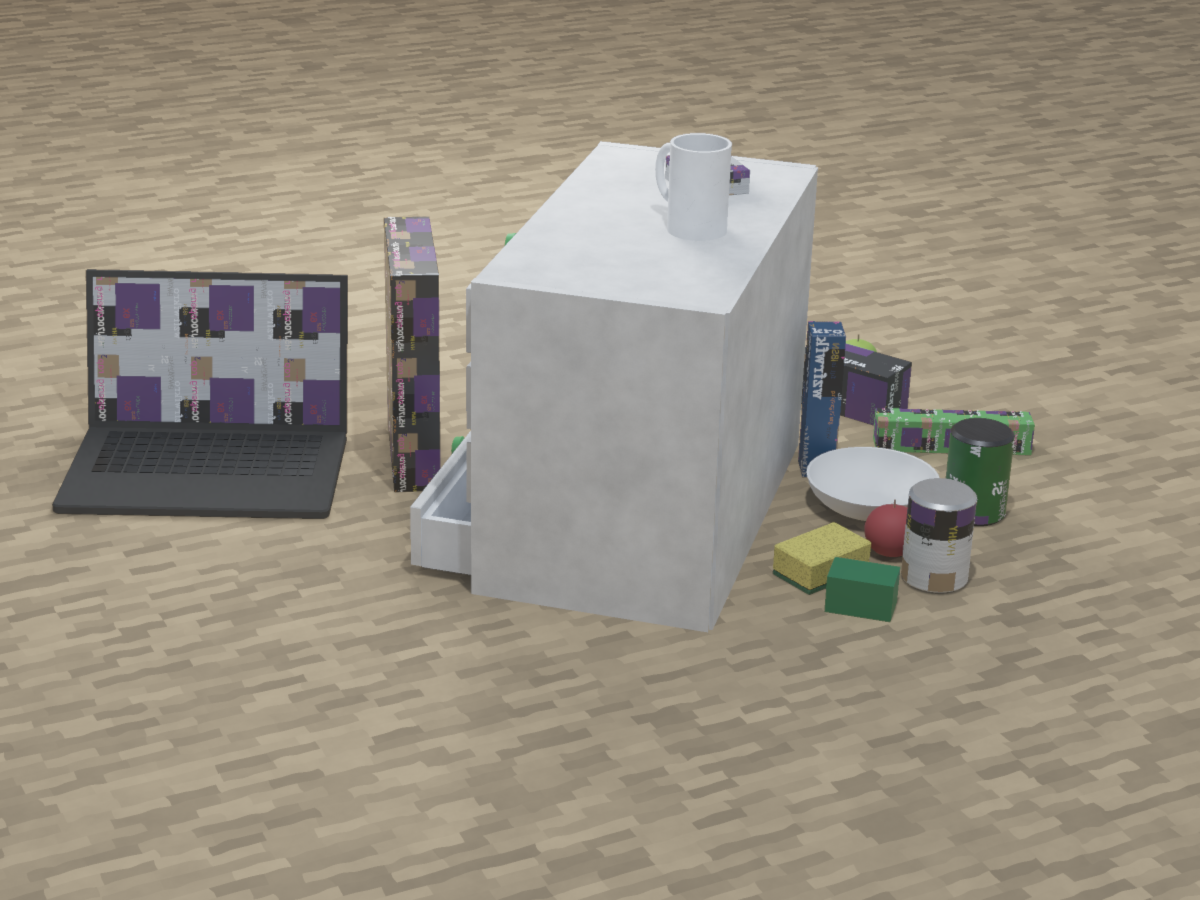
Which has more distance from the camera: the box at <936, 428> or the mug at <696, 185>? Farther: the box
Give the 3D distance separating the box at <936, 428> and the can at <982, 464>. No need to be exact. I'd say 0.2 meters.
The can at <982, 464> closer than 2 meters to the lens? No.
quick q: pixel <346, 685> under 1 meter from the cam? No.
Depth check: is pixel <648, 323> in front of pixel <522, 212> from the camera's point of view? Yes.
